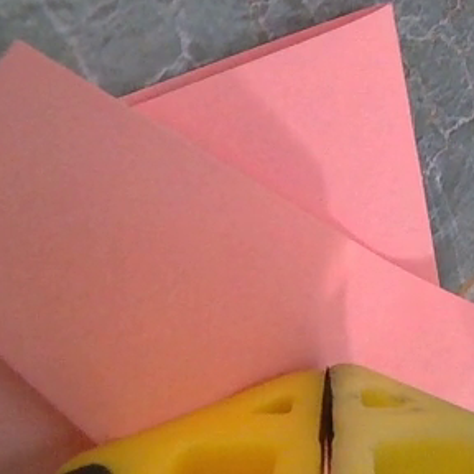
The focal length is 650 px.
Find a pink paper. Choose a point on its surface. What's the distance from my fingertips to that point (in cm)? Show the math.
Where the fingertips would meet: at (323, 402), depth: about 9.4 cm
Pink paper: at (134, 275), depth: about 7.2 cm
Forward = object depth - fingertip depth = 7.2 - 9.4 = -2.2 cm
Right of the fingertips: about -2.1 cm
Down from the fingertips: about -2.2 cm
Distance = sqrt(forward^2 + right^2 + down^2) = sqrt((-2.2)^2 + (-2.1)^2 + (-2.2)^2) = 3.8 cm
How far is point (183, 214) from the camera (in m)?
0.076
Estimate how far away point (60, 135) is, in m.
0.067
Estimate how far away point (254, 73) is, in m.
0.085
